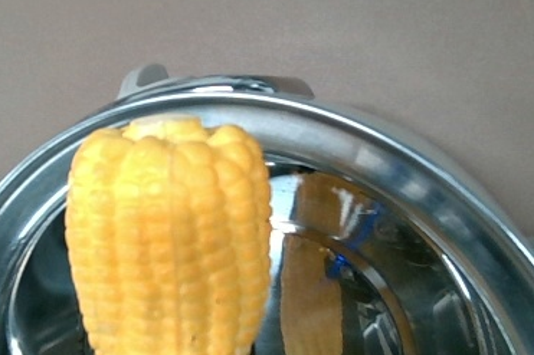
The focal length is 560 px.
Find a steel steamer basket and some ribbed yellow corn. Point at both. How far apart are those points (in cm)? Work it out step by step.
Steel steamer basket: pixel (474, 337), depth ≈ 21.6 cm
Ribbed yellow corn: pixel (170, 193), depth ≈ 11.6 cm
Gap in the image plane ≈ 12.7 cm
Depth gap = 21.6 − 11.6 = 10.0 cm
Straight-line distance = √(gap in the image plane² + depth gap²) = √(12.7² + 10.0²) = 16.2 cm
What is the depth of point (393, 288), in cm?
24.2
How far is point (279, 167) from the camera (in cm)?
23.7
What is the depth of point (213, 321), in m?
0.120
